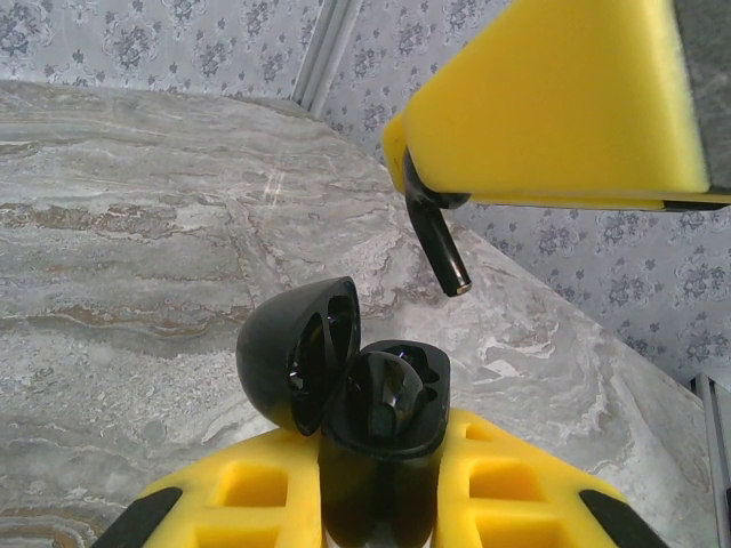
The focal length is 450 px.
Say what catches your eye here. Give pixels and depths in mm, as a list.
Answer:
- open charging case (288, 354): 66 mm
- black earbud (440, 246): 86 mm

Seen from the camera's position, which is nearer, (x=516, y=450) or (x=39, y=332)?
(x=516, y=450)

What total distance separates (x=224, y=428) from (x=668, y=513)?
13.33 inches

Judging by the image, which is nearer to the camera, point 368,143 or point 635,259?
point 635,259

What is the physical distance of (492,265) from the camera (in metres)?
0.56

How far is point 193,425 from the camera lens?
234mm

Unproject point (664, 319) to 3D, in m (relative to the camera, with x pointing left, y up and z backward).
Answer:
(-0.388, -0.059, -0.588)

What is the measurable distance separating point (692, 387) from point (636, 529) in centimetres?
66.2

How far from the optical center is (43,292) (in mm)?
257

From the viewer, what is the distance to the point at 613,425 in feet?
1.31

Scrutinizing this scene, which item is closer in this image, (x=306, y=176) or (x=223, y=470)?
(x=223, y=470)

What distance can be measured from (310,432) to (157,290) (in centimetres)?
26.0

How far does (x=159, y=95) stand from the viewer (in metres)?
0.53

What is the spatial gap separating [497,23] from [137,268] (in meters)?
0.30

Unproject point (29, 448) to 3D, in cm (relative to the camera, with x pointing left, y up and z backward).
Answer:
(15.0, -7.6, -19.5)

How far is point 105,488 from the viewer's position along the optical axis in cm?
19.5

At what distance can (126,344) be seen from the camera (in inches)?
10.01

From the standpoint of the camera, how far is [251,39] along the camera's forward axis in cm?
64.0
